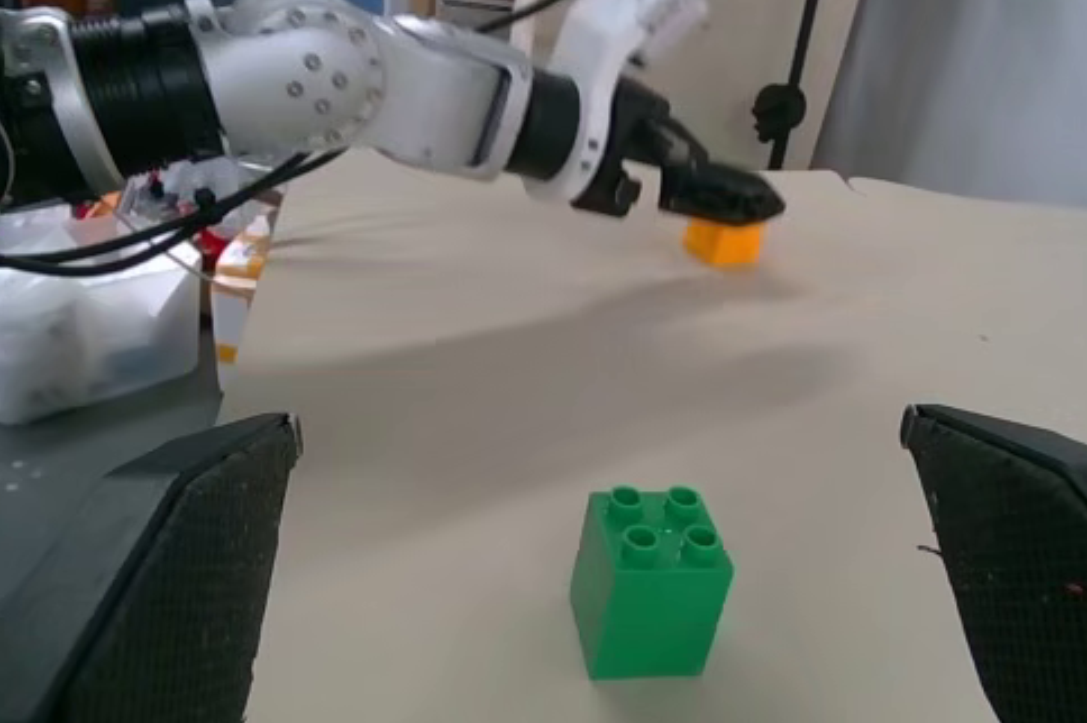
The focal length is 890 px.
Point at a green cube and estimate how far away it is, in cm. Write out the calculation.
Location: (652, 578)
Endpoints: (652, 492), (652, 674)
Apparent span = 674 - 492 = 182 px
Physical span ~ 4.8 cm
Distance = focal length * physical span / apparent span = 890 * 4.8 / 182 = 23.5 cm
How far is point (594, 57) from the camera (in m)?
0.391
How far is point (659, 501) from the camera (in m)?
0.244
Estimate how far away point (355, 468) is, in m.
0.299
